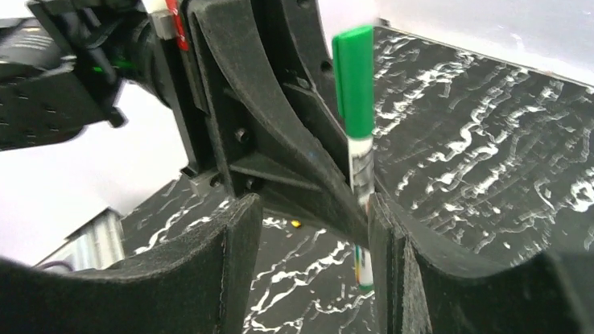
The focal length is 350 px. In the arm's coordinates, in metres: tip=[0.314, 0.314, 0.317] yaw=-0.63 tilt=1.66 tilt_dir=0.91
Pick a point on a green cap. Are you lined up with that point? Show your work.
Green cap: at (353, 43)
Where the gripper would land if lowered straight down: (323, 216)
Offset right in the image: about 0.035 m
Offset up in the image: about 0.012 m
Image right, in the arm's axes = (cos(yaw), sin(yaw)) = (cos(-0.63), sin(-0.63)) = (0.808, -0.589)
Image up, in the arm's axes = (-sin(yaw), cos(yaw)) = (0.589, 0.808)
Move = offset right * image right + offset up * image up = 0.035 * (0.808, -0.589) + 0.012 * (0.589, 0.808) = (0.035, -0.011) m
Goal = tip + move = (0.314, 0.314) + (0.035, -0.011) = (0.349, 0.303) m
Length of the move = sqrt(0.035^2 + (-0.011)^2) = 0.037 m
Lined up (within 0.02 m)? 0.037 >= 0.02, so no
